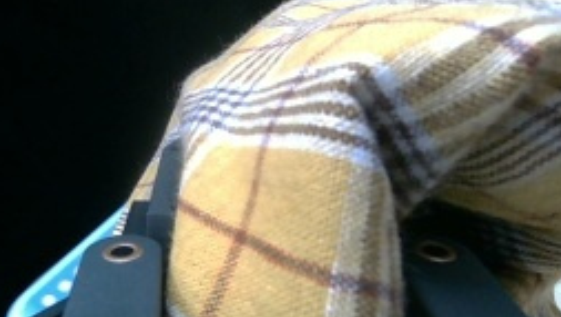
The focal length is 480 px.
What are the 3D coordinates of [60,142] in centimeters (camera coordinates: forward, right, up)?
(109.5, -52.8, 3.7)

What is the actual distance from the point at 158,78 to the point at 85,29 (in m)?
0.229

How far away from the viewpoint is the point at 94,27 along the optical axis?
1.070 m

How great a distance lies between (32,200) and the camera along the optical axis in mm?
1088

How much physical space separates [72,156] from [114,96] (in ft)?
0.594

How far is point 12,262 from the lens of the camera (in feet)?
3.608

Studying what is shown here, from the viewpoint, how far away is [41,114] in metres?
1.044

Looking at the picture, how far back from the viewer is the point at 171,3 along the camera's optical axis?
3.891ft

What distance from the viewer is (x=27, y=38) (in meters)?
0.979

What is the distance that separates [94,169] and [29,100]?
0.791ft

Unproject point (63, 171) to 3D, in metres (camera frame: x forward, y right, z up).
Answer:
(1.120, -0.533, -0.034)

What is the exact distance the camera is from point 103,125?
3.788 feet

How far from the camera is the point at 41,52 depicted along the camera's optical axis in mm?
1006

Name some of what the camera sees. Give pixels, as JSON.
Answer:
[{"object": "blue basket", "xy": [54, 293]}]
